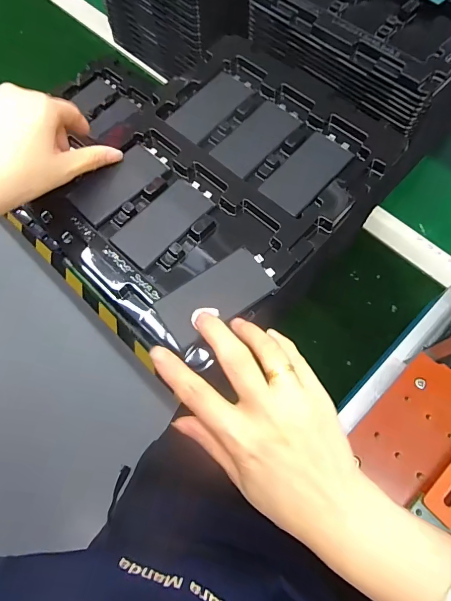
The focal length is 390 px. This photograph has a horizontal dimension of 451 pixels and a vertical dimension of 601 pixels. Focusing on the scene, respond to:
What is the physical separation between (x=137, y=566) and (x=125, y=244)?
0.225 metres

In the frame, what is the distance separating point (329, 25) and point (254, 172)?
0.544 ft

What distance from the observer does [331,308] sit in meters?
0.462

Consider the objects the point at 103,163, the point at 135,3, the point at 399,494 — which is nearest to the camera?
the point at 399,494

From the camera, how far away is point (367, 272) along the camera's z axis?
472mm

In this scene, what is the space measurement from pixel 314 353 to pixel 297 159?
21.5 cm

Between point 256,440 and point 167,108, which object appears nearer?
point 256,440

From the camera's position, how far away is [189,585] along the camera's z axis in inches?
9.64

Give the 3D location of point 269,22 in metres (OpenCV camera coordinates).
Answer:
(0.045, -0.289, 0.384)

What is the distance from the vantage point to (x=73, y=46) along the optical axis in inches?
24.33

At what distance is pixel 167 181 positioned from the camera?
1.108ft

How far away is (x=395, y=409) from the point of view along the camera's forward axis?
1.050ft

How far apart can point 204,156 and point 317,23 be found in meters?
0.173

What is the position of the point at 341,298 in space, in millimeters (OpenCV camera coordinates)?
(139, -3, 466)

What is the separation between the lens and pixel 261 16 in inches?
15.15

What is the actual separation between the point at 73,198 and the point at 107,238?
0.048 m

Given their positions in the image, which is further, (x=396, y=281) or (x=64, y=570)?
(x=396, y=281)

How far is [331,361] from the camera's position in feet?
1.445

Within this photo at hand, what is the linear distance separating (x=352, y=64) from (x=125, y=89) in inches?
13.89

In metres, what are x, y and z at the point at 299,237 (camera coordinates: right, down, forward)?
(0.060, -0.052, 0.312)

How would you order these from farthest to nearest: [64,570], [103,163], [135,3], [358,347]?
[135,3], [358,347], [103,163], [64,570]

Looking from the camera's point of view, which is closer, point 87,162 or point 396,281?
point 87,162

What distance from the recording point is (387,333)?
449 millimetres
